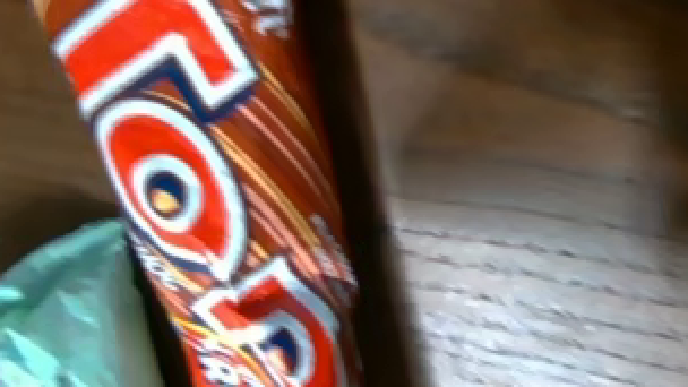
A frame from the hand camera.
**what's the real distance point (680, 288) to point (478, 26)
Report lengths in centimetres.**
~5.2 cm

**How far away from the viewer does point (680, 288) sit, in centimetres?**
~11.5 cm

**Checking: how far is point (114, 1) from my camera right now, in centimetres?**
~11.5 cm

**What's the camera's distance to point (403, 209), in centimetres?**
~13.1 cm

